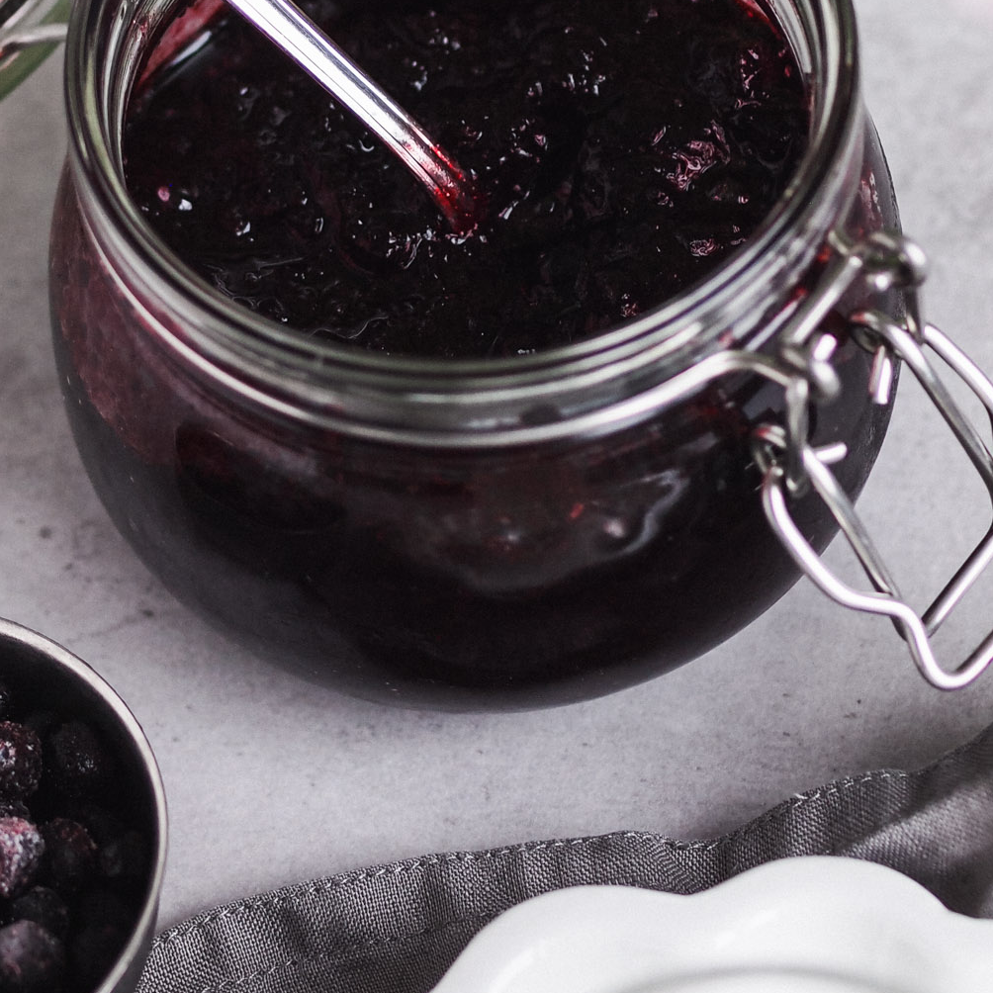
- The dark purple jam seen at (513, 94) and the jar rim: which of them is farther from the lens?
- The dark purple jam.
